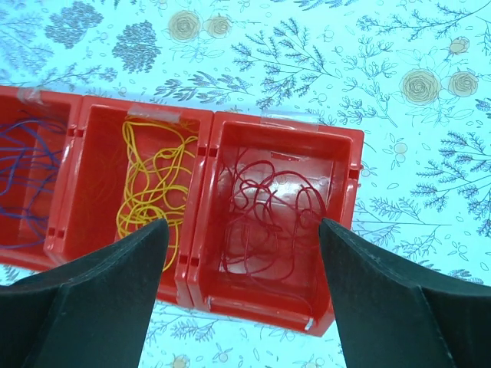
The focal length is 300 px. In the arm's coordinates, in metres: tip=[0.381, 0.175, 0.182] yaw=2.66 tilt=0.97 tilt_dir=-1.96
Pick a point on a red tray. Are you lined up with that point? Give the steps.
Red tray: at (326, 155)
Going straight down, the gripper lands at: (267, 220)
Error right in the picture: about 0.058 m
Error up in the picture: about 0.062 m
Picture right, in the arm's axes = (cos(yaw), sin(yaw)) = (cos(2.66), sin(2.66)) = (-0.886, 0.463)
Picture up, in the arm's axes = (-sin(yaw), cos(yaw)) = (-0.463, -0.886)
Move = error right * picture right + error up * picture up = 0.058 * (-0.886, 0.463) + 0.062 * (-0.463, -0.886) = (-0.080, -0.028) m
Target = tip + move = (0.381, 0.175) + (-0.080, -0.028) = (0.301, 0.147) m
Distance to move = sqrt((-0.080)^2 + (-0.028)^2) = 0.085 m
Lined up (within 0.02 m)? 0.085 >= 0.02, so no
